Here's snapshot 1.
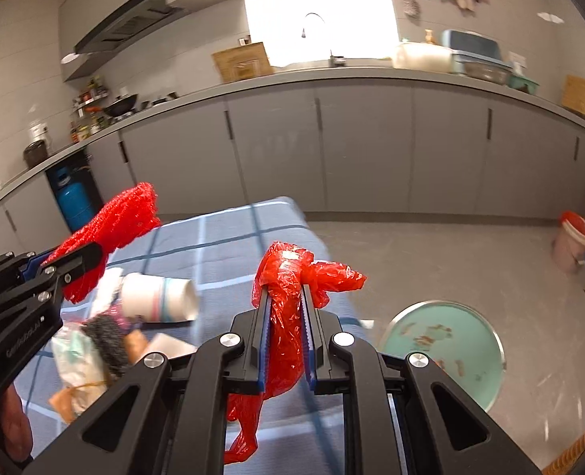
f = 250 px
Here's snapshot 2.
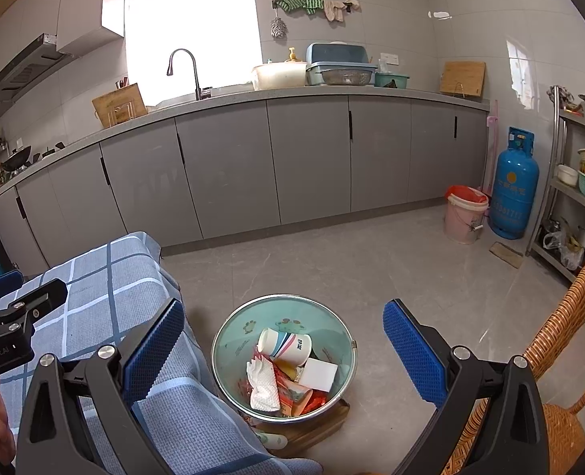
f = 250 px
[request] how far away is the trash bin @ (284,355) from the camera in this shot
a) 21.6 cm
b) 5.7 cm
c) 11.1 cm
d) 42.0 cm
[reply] d) 42.0 cm
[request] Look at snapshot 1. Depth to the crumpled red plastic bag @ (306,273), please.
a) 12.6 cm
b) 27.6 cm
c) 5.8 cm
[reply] a) 12.6 cm
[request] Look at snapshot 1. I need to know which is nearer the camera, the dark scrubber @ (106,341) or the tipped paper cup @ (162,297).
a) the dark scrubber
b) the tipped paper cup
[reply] a) the dark scrubber
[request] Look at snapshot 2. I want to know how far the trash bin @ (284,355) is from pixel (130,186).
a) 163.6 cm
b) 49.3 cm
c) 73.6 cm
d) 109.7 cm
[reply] d) 109.7 cm
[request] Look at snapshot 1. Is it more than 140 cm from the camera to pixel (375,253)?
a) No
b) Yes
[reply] a) No
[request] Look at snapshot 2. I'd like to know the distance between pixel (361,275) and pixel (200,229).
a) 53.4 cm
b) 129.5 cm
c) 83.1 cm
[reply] c) 83.1 cm
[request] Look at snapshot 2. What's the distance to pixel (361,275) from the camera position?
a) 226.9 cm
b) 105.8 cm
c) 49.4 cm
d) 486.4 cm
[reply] b) 105.8 cm
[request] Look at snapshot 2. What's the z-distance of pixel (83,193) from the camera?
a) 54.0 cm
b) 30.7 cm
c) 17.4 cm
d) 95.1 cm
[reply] d) 95.1 cm
